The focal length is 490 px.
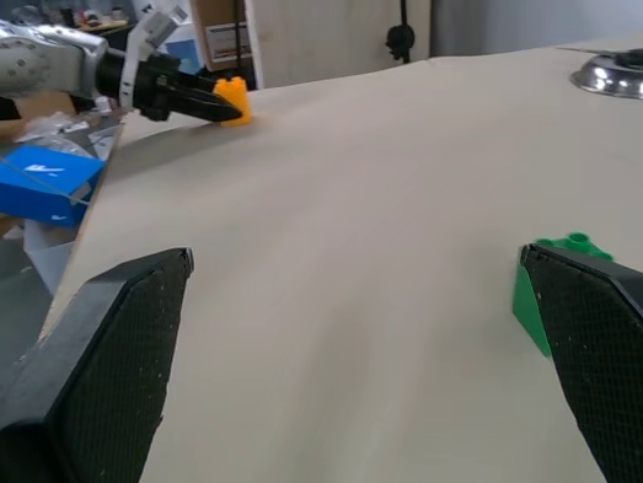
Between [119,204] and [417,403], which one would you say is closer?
[417,403]

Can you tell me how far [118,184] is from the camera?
0.426 m

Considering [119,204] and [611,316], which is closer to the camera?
[611,316]

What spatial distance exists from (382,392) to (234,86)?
384mm

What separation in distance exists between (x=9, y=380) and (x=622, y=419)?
0.083 meters

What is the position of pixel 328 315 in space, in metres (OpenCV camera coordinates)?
(0.004, 0.037, 0.250)

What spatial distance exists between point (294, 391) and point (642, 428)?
0.527 feet

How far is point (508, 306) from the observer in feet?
0.783

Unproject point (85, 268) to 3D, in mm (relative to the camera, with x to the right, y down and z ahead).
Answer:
(-154, 17, 320)

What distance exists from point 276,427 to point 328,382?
3.0 cm

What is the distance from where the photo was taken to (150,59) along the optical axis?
46.4cm

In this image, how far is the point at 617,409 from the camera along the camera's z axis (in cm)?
7.0

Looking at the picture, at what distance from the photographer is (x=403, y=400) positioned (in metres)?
0.200

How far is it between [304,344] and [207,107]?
330mm

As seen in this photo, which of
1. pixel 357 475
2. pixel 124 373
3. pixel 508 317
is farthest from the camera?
pixel 508 317

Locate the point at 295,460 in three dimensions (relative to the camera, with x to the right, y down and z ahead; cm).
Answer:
(-1.0, 8.1, 18.3)

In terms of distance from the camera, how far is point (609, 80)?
1.630ft

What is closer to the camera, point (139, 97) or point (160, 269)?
point (160, 269)

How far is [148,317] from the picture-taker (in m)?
0.080

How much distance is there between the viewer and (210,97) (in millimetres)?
487

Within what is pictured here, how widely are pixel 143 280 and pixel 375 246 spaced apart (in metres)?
0.228

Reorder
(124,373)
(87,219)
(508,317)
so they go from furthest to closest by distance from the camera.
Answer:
1. (87,219)
2. (508,317)
3. (124,373)

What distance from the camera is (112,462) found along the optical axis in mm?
67
